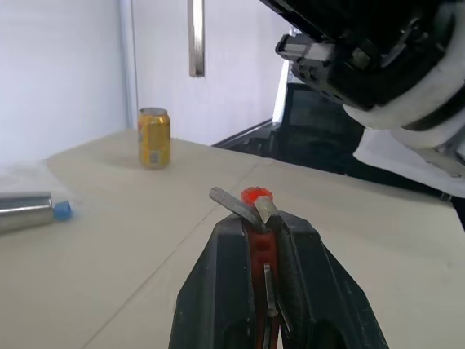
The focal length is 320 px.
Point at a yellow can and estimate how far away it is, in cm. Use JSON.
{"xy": [152, 118], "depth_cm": 61.8}
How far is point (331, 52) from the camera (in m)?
0.125
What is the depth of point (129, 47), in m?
1.024
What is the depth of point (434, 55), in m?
0.121
